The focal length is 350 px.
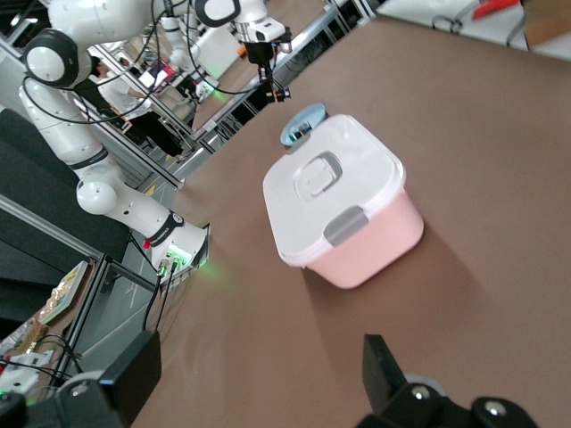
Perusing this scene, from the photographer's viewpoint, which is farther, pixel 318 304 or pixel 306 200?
pixel 318 304

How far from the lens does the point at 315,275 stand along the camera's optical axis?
0.701 meters

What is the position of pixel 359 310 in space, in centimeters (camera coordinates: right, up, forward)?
(12.0, -16.0, 58.0)

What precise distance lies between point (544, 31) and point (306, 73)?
979 mm

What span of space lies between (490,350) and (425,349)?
81 mm

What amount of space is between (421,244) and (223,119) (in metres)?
1.918

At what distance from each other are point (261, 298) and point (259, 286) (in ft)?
0.127

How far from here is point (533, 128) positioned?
0.577m

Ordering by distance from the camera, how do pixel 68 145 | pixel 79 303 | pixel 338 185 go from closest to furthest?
pixel 338 185 < pixel 68 145 < pixel 79 303

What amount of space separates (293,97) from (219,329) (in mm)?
999

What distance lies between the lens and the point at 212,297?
2.944 ft

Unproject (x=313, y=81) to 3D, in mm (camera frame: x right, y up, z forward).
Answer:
(105, 542, 1394)

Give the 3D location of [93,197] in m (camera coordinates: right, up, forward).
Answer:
(-0.503, 0.047, 0.888)

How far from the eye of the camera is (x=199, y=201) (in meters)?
1.402

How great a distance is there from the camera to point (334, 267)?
0.566m

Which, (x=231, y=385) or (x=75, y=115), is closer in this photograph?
(x=231, y=385)

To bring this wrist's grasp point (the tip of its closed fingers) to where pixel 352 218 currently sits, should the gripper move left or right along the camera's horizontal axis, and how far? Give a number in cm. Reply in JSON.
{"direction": "right", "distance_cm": 10.5}

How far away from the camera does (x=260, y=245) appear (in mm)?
901

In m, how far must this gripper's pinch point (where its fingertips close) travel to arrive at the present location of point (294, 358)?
0.483

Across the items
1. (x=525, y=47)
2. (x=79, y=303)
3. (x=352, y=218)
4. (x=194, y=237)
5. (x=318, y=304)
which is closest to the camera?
(x=352, y=218)

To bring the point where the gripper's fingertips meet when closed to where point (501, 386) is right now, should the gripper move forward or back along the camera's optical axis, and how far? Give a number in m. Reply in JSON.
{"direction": "forward", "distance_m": 0.228}

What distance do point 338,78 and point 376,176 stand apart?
2.826ft

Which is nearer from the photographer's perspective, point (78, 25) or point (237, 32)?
point (78, 25)

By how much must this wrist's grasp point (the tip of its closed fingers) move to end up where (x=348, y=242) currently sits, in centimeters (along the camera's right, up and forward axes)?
(10.4, 1.9, 36.9)

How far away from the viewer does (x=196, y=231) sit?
3.713 ft

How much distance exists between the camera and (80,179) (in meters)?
0.903

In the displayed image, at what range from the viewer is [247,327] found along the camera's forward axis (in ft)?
2.416
